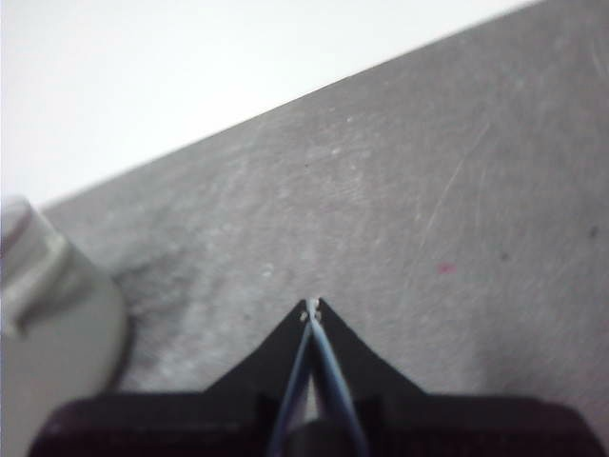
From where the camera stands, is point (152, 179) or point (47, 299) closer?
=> point (47, 299)
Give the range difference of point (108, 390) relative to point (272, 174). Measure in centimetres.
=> -20.0
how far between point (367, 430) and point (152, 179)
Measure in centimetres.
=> 75.7
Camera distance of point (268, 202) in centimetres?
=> 48.9
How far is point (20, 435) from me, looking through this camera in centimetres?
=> 27.2
